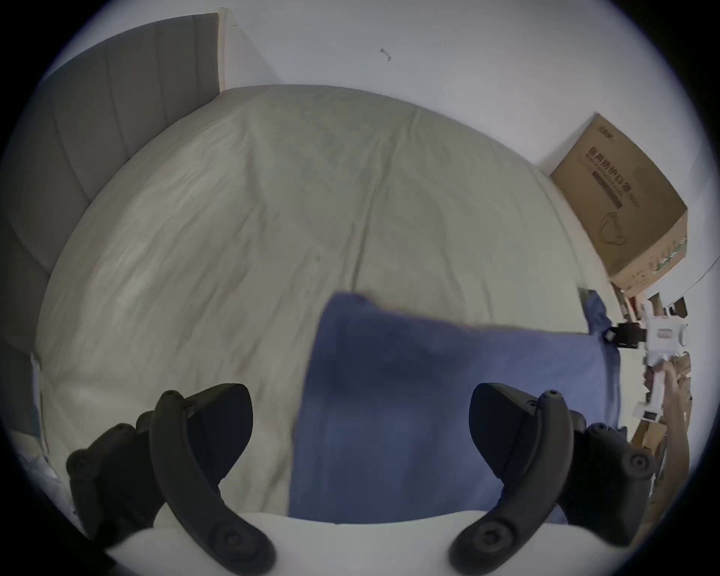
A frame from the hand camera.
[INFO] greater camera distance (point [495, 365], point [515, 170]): Point [515, 170]
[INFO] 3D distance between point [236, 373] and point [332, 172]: 24.8cm
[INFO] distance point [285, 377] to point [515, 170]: 75.5cm
